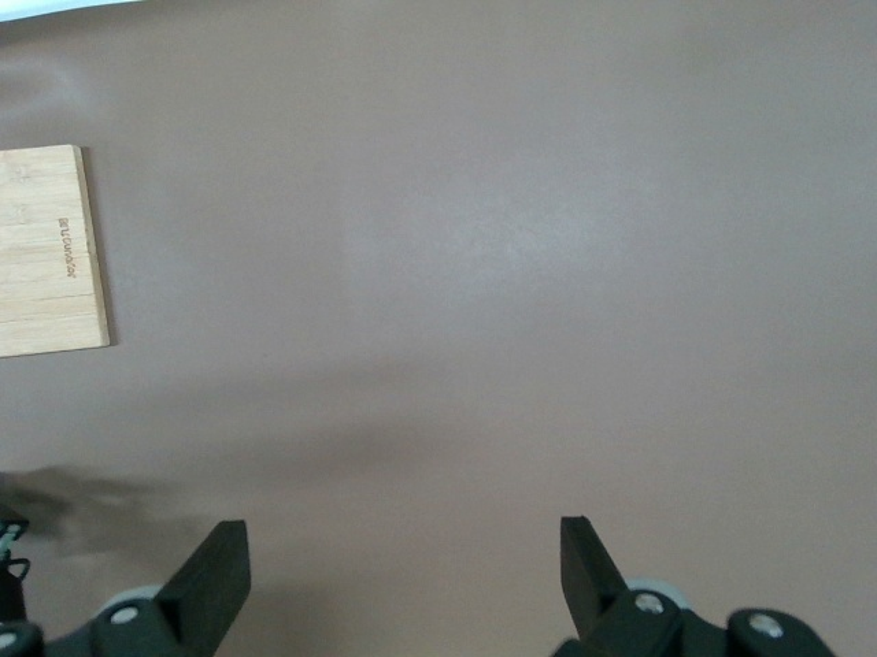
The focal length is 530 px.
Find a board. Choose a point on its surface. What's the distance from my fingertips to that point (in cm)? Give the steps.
Where the fingertips would meet: pixel (406, 523), depth ~ 16.4 cm
Board: pixel (52, 311), depth ~ 61.9 cm
Forward = object depth - fingertip depth = 61.9 - 16.4 = 45.5 cm
Right of the fingertips ~ -44.8 cm
Down from the fingertips ~ -8.3 cm
Total distance = sqrt(forward**2 + right**2 + down**2) = sqrt(45.5**2 + (-44.8)**2 + (-8.3)**2) = 64.4 cm
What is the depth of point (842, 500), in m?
0.667
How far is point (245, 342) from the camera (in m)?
0.643
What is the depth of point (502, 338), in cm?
64.6
